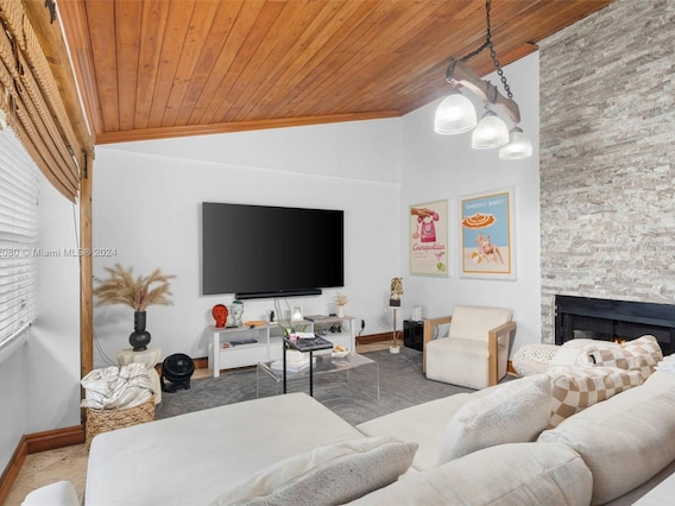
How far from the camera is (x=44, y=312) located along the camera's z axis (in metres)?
2.64

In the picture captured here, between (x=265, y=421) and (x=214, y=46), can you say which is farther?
(x=214, y=46)

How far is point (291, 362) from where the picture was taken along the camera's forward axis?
3.22m

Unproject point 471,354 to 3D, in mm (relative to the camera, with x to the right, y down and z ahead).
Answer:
(1233, 936, 3587)

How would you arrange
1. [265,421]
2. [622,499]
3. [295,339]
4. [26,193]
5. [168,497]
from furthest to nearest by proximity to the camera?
[295,339], [26,193], [265,421], [168,497], [622,499]

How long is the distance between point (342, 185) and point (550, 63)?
2.68 meters

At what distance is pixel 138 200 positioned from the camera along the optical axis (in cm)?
409

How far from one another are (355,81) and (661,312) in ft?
10.8

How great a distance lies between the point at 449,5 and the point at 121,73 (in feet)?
7.48

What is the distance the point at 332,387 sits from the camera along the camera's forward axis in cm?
364

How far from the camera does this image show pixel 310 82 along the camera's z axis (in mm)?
3648

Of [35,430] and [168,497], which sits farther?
[35,430]

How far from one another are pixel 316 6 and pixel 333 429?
2.35 metres

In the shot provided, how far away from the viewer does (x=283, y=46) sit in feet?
8.98

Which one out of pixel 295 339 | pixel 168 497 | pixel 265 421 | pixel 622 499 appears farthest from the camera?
pixel 295 339

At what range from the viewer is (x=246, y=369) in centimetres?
428

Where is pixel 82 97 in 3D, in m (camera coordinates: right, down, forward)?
(-1.69, -1.03, 2.63)

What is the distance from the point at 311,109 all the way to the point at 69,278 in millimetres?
3105

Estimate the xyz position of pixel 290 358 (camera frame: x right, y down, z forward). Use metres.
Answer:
(-0.39, 0.89, 3.31)

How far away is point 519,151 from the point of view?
7.94 feet

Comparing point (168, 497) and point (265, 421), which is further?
point (265, 421)

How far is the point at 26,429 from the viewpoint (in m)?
2.57

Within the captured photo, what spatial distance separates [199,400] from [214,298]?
1.30 meters
